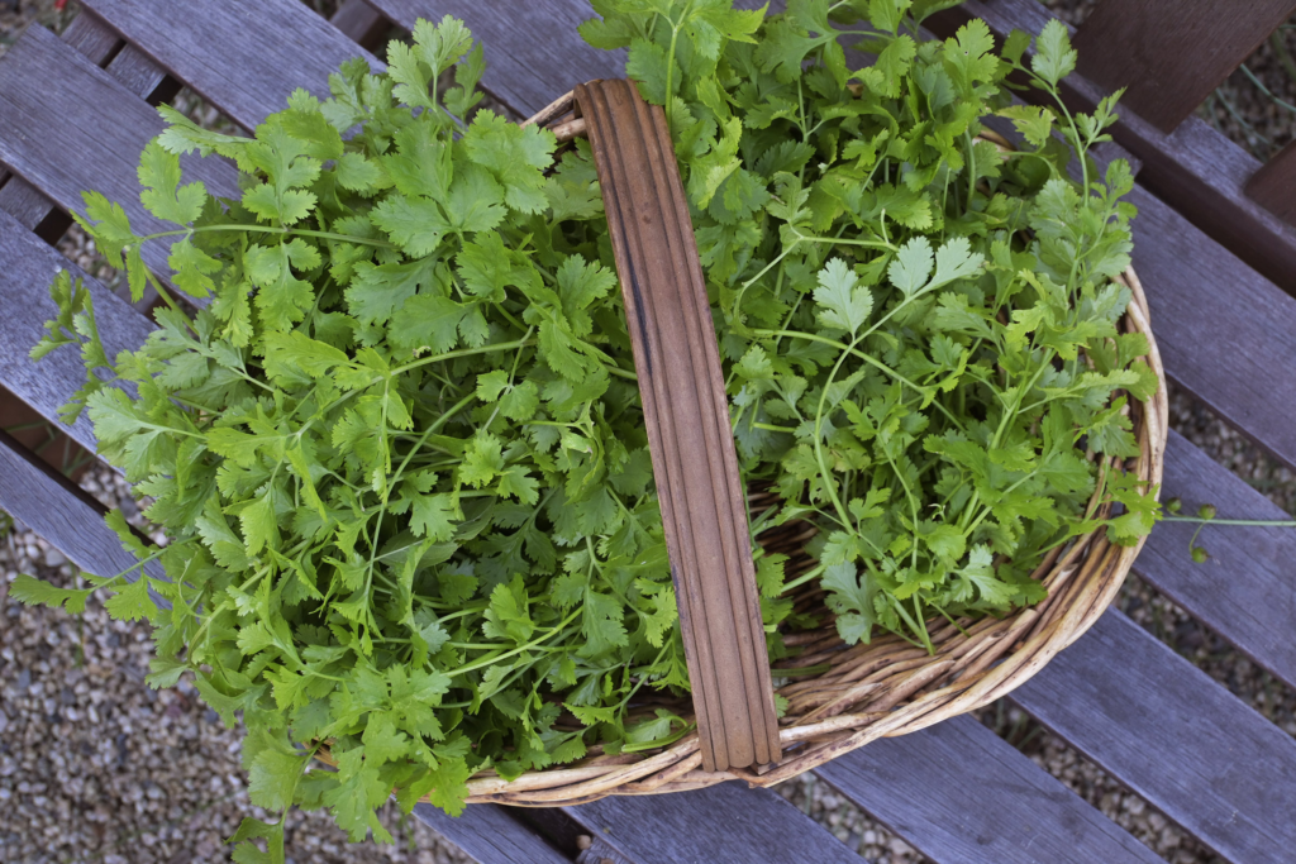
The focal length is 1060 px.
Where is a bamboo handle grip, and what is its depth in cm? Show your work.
Position in the image: (685, 423)
Edges: (623, 80), (747, 764)
Size in pixels = √((747 − 623)² + (764 − 80)²) = 695 px
Physical size ≈ 26.5 cm
Distance from the camera = focal length × physical size / size in pixels = 1060 × 26.5 / 695 = 40.4 cm
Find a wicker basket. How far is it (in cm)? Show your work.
Position in the image: (876, 664)
Edges: (468, 801), (1162, 471)
Size in pixels = √((1162 − 468)² + (801 − 471)²) = 768 px
Physical size ≈ 33.8 cm
Distance from the camera = focal length × physical size / size in pixels = 1060 × 33.8 / 768 = 46.7 cm
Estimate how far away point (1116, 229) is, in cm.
45.4
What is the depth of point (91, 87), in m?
0.559
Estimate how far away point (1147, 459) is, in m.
0.476
